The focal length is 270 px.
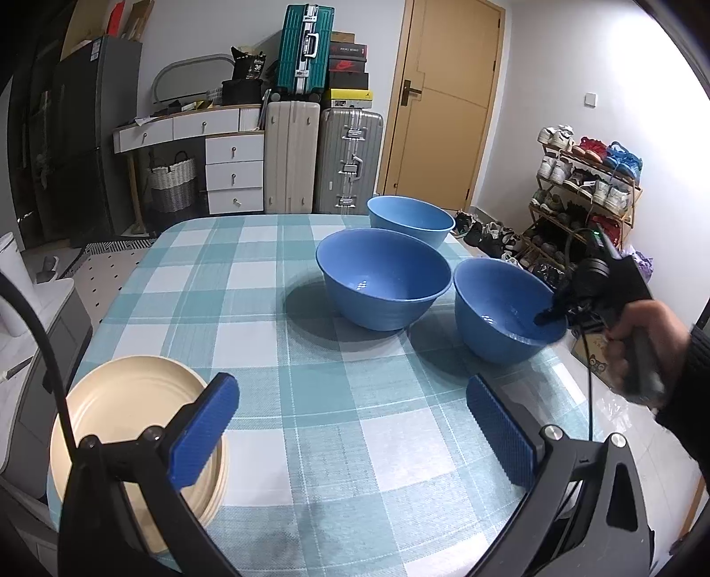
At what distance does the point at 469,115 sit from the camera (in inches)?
70.94

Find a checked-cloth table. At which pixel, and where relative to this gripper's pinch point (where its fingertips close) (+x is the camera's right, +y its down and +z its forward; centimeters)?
[249,284], offset (-15.8, -5.0, 26.5)

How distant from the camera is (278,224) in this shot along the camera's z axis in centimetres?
57.6

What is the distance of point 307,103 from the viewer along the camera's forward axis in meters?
1.191

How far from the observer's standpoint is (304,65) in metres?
1.072

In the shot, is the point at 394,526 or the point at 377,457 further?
the point at 377,457

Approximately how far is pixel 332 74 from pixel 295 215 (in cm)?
124.1

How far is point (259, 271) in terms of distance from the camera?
1.394ft

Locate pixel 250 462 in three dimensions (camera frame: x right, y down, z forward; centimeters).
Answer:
(-9.0, 14.7, 19.5)

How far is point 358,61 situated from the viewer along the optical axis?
3.953 ft

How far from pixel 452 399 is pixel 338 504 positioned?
0.168 meters

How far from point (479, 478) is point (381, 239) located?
0.333 metres

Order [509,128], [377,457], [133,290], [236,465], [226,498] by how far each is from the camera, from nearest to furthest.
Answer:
1. [226,498]
2. [236,465]
3. [377,457]
4. [133,290]
5. [509,128]

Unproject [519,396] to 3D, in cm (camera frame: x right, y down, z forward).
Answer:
(21.1, 12.8, 28.0)

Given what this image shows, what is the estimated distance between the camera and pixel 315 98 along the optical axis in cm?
123.9

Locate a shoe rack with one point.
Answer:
(581,187)

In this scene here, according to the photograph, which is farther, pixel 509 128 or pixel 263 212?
pixel 509 128

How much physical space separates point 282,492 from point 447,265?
31.5 cm

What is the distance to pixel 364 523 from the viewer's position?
16.5 centimetres
